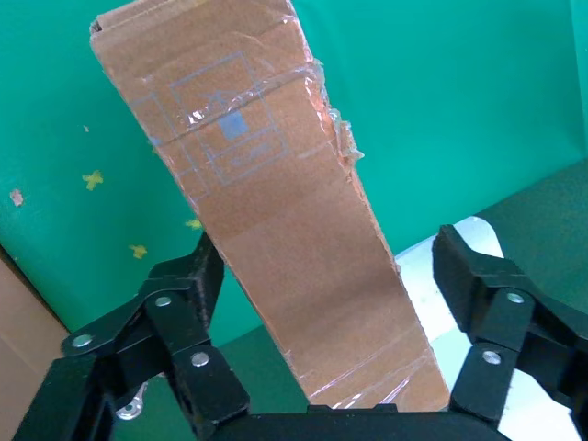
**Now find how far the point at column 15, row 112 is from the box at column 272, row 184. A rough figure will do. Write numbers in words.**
twenty-six centimetres

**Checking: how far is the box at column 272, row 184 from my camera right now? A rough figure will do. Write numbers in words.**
twelve centimetres

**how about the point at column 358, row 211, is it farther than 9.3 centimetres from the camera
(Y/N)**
Y

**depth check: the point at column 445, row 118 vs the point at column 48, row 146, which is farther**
the point at column 445, row 118

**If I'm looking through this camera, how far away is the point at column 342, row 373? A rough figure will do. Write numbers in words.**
fourteen centimetres

